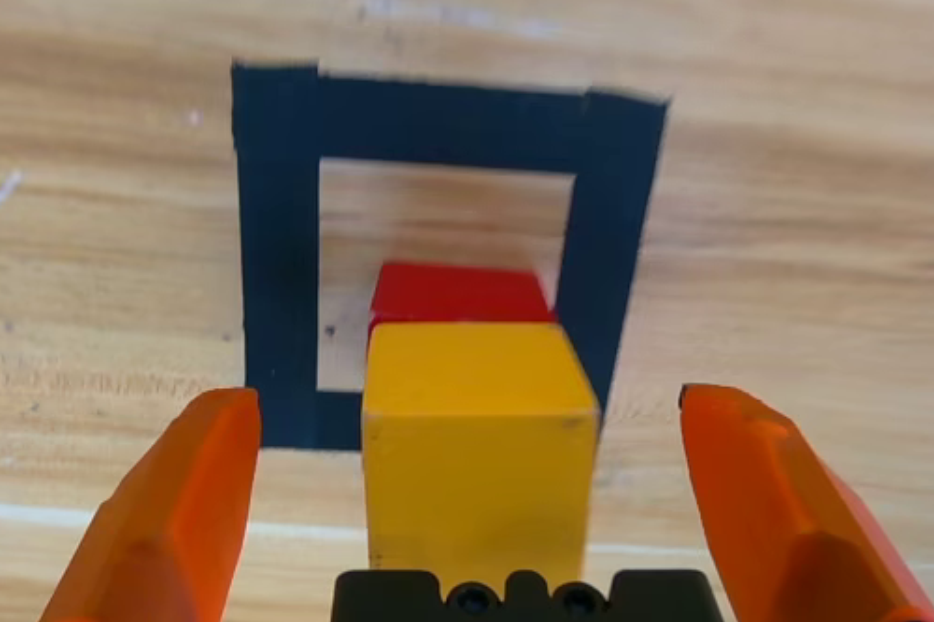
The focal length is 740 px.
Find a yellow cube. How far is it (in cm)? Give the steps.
Pixel: (479, 449)
Opposite edges: (363, 458), (594, 458)
Span in the image = 594 - 363 = 231 px
Real span: about 3.7 cm
Distance = focal length * real span / span in the image = 740 * 3.7 / 231 = 11.9 cm
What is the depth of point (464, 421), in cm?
11.5
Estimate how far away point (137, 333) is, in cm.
19.7
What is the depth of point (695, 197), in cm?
18.2
